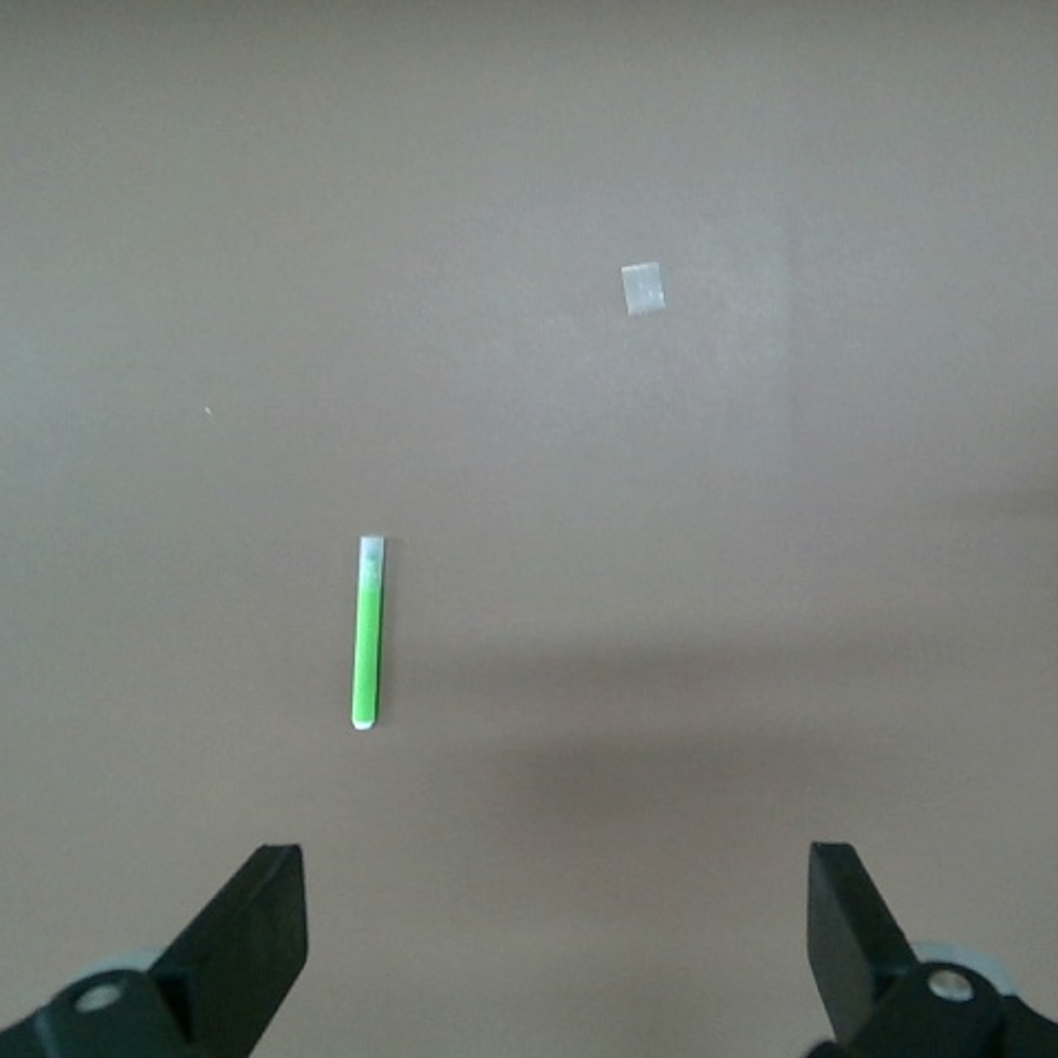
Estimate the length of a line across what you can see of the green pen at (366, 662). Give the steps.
Real size ≈ 13.4 cm
Edge pixels: (364, 730), (372, 537)
Size in pixels = √((372 − 364)² + (730 − 537)²) = 193 px
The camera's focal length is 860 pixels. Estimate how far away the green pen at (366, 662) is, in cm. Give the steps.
Distance from the camera = focal length × real size ÷ size in pixels = 860 × 13.4 ÷ 193 = 59.7 cm
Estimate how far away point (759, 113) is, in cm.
53.6
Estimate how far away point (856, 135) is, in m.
0.534
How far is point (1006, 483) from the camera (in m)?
0.549
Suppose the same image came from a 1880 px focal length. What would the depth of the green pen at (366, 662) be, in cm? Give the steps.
Distance from the camera = focal length × real size ÷ size in pixels = 1880 × 13.4 ÷ 193 = 130.5 cm
